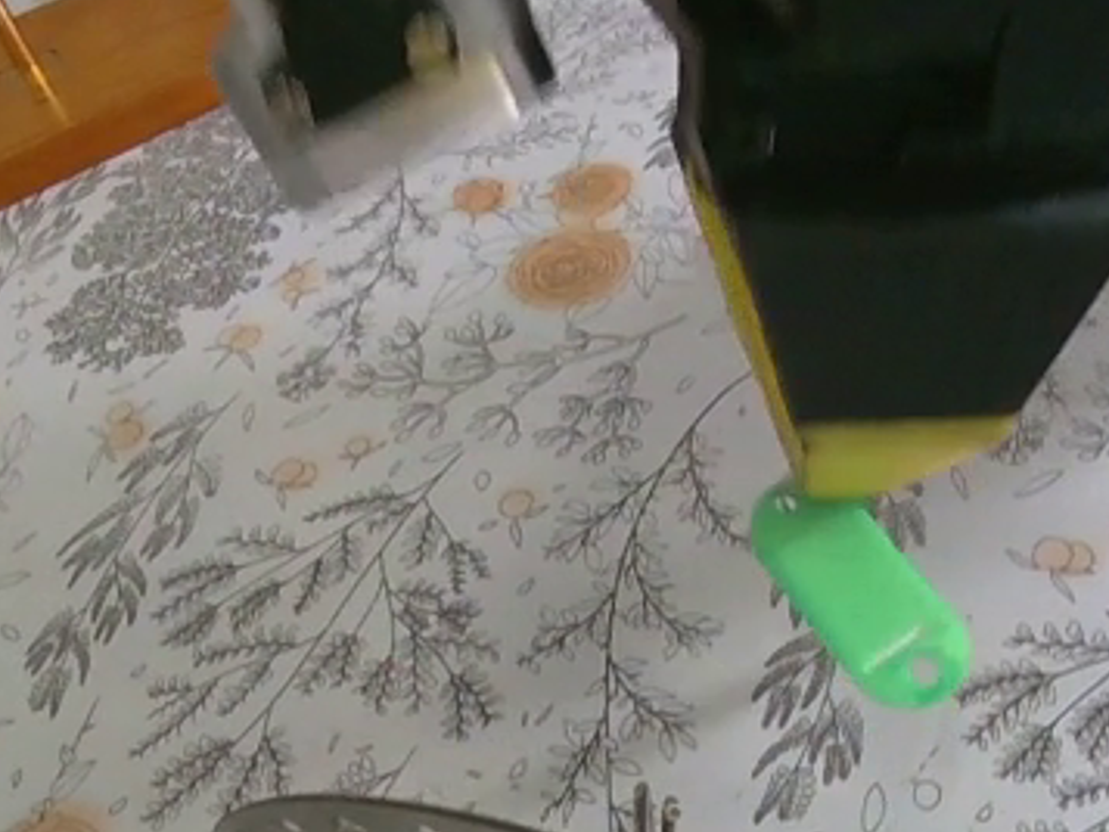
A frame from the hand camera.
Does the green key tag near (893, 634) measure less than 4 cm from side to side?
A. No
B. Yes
B

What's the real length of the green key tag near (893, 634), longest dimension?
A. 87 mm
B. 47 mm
B

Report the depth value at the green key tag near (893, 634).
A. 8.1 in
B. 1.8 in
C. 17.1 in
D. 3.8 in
A

